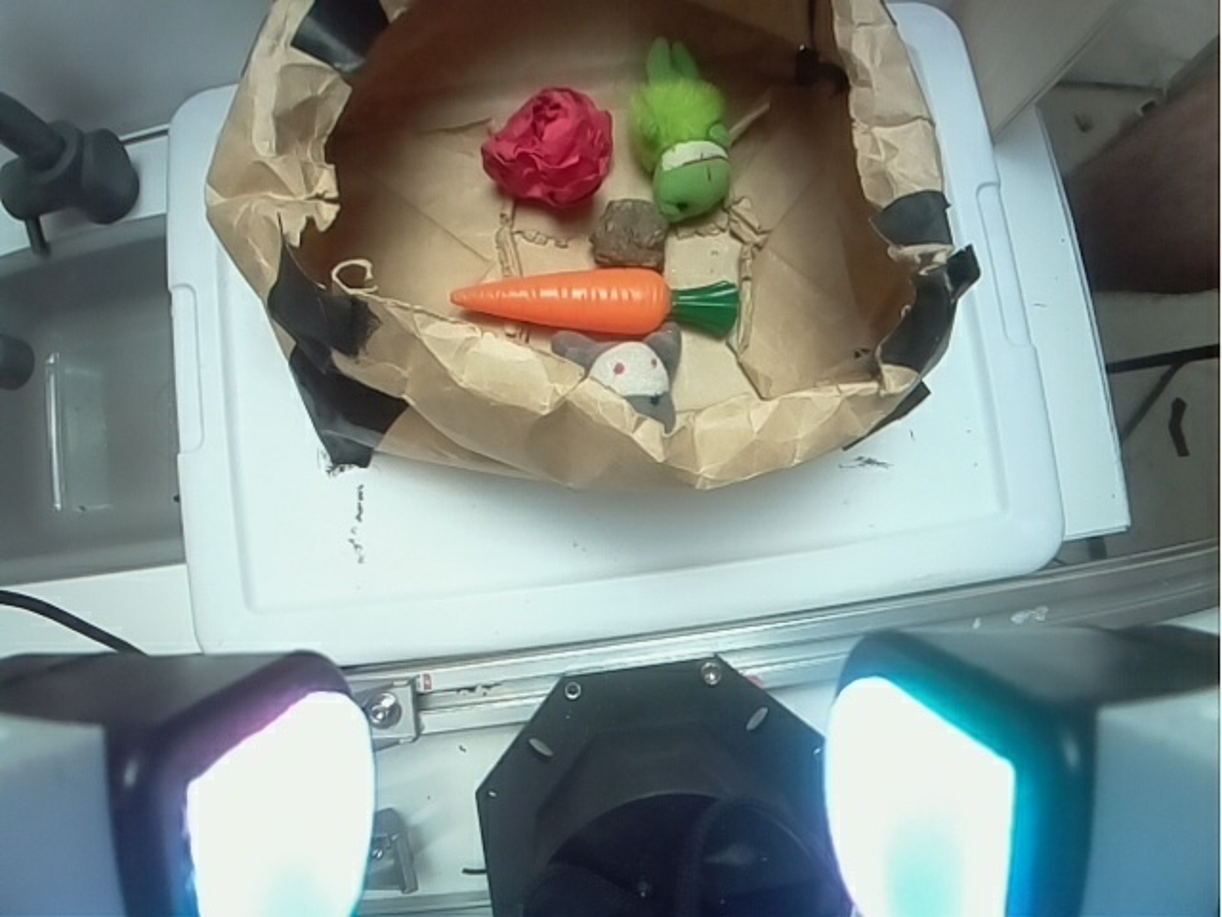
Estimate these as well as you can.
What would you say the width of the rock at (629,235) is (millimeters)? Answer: 32 mm.
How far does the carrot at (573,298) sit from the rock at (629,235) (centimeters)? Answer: 3.8 cm.
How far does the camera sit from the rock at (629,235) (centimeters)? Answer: 27.9 cm.
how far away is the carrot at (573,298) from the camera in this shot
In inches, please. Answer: 10.9 in.
